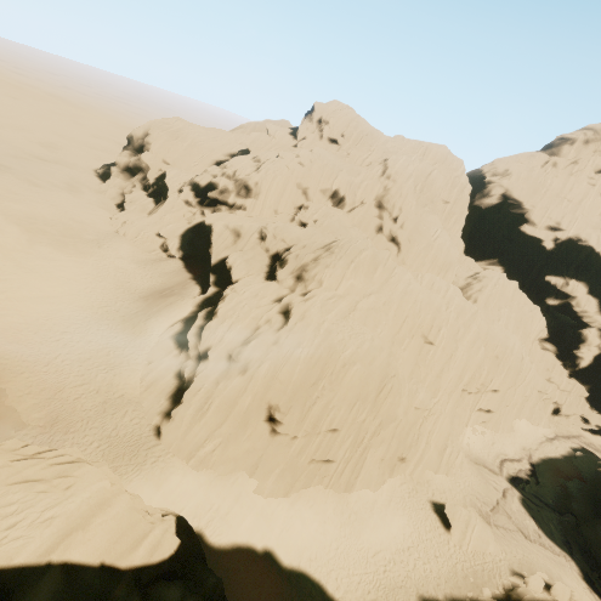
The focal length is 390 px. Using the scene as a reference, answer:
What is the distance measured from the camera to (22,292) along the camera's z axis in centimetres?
3130

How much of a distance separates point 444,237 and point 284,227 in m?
23.0

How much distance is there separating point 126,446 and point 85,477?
1427cm

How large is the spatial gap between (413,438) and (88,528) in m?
30.8

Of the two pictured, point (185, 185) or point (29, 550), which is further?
point (185, 185)

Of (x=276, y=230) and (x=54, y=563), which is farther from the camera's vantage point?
(x=276, y=230)

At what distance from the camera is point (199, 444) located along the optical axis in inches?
989

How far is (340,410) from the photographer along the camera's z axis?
1063 inches

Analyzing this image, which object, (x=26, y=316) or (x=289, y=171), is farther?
(x=289, y=171)

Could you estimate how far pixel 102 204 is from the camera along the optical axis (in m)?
60.5

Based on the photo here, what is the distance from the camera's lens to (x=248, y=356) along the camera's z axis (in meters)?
28.0

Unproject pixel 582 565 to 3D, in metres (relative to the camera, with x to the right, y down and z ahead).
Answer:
(23.26, 21.87, 34.17)

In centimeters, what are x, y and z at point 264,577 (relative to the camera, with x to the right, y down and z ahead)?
(-217, 1598, 2299)

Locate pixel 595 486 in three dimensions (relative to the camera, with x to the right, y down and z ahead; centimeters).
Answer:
(2846, 1790, 3970)

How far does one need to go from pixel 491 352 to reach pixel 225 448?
33.7 metres

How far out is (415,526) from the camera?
31.4 meters

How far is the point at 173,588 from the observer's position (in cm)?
1134

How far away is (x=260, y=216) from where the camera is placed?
50510 mm

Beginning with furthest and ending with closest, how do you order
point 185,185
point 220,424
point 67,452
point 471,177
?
point 471,177, point 185,185, point 220,424, point 67,452

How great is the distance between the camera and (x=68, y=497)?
1050 cm

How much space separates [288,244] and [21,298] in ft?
80.9

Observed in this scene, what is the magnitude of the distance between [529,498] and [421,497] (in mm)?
13127

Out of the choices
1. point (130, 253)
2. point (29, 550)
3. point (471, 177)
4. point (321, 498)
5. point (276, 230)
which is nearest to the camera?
point (29, 550)
